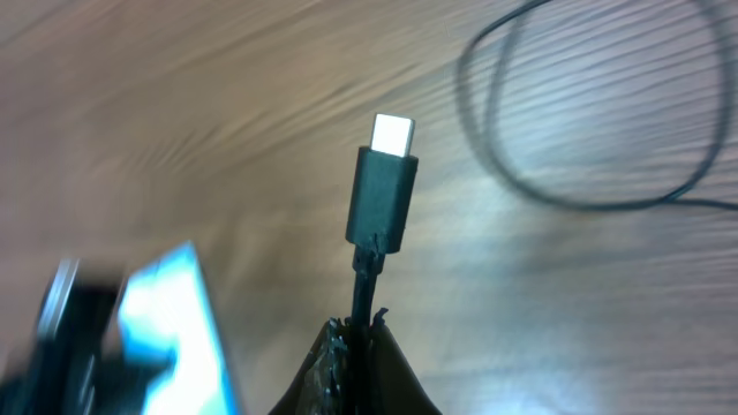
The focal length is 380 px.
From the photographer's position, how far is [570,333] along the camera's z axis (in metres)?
0.32

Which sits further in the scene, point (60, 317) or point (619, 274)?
point (619, 274)

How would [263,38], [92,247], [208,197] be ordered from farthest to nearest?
1. [92,247]
2. [208,197]
3. [263,38]

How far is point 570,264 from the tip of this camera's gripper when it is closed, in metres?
0.28

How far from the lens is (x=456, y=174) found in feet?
1.14

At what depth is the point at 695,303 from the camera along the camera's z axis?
0.916 ft

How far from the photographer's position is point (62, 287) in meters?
0.29

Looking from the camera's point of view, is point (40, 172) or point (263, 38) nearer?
point (263, 38)

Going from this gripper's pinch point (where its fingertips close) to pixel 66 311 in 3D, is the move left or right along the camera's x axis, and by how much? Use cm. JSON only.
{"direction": "left", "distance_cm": 22.2}

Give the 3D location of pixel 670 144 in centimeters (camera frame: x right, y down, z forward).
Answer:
(23.0, -4.6, 27.9)

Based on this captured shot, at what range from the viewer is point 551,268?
0.32 metres

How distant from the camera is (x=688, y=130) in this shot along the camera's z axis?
10.79 inches

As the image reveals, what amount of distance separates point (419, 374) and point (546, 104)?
279mm

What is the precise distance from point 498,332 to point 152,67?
53.9 cm

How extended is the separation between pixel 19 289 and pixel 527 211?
2.878ft

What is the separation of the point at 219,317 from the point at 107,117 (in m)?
0.35

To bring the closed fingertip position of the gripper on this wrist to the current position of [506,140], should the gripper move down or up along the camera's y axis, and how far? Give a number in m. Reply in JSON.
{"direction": "up", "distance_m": 0.092}

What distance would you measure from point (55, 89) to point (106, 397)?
0.58 metres

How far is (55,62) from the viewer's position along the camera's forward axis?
1.962 ft

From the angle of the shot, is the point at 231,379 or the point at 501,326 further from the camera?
the point at 231,379

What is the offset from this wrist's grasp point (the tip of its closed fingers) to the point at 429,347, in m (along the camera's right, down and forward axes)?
(0.063, 0.105, 0.273)

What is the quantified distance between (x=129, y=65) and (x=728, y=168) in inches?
26.43

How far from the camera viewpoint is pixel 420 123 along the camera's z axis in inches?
14.08

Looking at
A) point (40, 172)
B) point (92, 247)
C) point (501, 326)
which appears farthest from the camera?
point (40, 172)

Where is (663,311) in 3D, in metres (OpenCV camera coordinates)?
(0.232, 0.082, 0.287)

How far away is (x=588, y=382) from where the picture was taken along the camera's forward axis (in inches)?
12.28

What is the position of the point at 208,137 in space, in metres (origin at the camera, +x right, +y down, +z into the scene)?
(-0.199, -0.086, 0.471)
